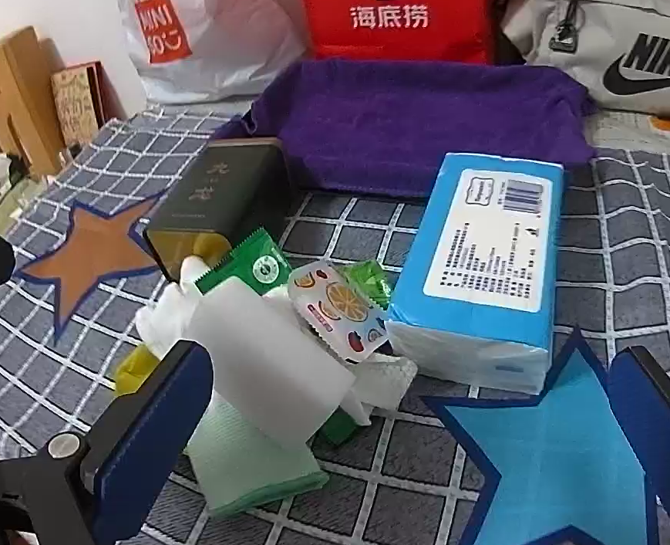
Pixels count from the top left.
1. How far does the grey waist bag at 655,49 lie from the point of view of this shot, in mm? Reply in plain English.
The distance from the camera to the grey waist bag at 655,49 is 370 millimetres.
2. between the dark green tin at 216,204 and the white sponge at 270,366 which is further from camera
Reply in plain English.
Between the dark green tin at 216,204 and the white sponge at 270,366, the greater distance from the camera belongs to the dark green tin.
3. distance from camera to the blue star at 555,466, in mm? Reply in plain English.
In this image, the depth of the blue star at 555,466 is roughly 221 millimetres.
